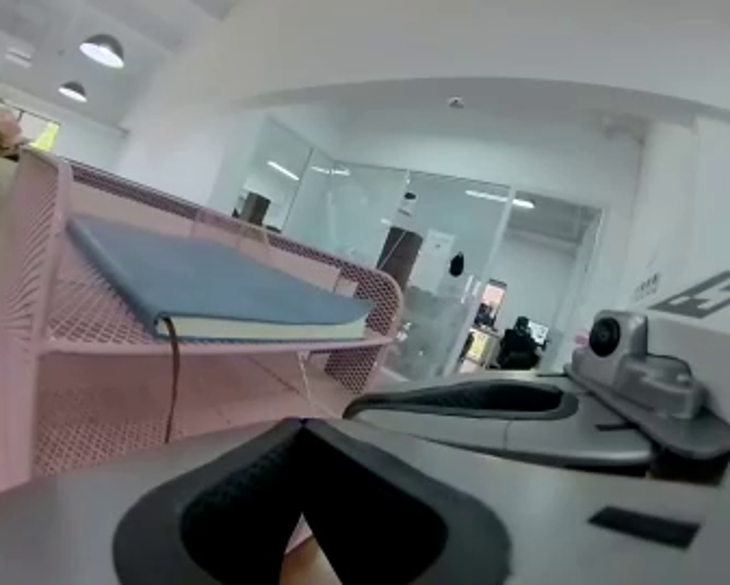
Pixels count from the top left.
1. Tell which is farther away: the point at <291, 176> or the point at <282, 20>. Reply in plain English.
The point at <291, 176> lies farther out.
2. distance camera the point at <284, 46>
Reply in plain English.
Roughly 2.30 m.
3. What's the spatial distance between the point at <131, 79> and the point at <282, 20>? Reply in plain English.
Straight line: 3.16 m.
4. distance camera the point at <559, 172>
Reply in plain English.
I'd say 2.90 m.
